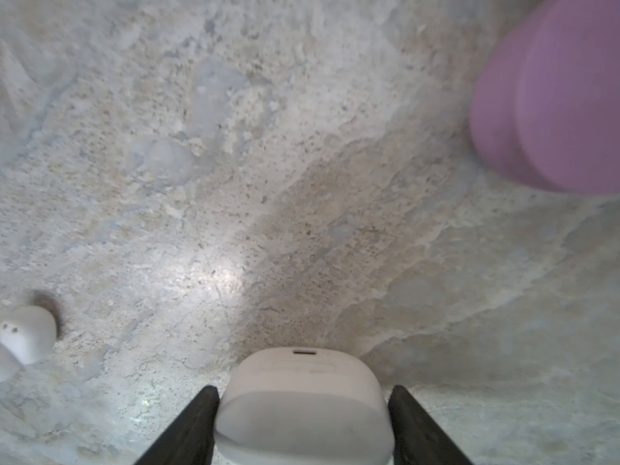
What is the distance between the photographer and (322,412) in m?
0.074

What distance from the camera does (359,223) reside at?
0.287 ft

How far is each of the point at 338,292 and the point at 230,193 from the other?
0.049 m

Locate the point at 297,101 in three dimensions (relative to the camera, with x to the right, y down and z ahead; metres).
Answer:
(-0.004, -0.035, 0.079)

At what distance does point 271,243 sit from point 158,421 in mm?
100

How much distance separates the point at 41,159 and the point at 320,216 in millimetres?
94

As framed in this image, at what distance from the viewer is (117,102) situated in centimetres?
8.0

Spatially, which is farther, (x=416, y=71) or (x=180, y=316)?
(x=180, y=316)

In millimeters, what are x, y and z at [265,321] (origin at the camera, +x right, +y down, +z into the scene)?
(-17, 32, 98)

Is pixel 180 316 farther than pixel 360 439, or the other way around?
pixel 180 316

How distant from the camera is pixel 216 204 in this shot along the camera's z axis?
8.7 centimetres

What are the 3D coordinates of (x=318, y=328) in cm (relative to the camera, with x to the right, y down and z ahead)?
(0.3, 3.5, 9.8)

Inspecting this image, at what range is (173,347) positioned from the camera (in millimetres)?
103

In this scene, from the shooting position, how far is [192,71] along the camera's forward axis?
7.8cm

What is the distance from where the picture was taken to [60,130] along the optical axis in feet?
0.271

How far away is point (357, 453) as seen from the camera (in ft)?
0.238

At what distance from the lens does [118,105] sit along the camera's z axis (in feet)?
0.264

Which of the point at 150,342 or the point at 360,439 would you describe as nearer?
the point at 360,439

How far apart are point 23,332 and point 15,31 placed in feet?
0.301

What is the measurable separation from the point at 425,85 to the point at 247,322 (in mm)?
92

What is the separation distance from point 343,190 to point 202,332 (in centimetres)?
7.4
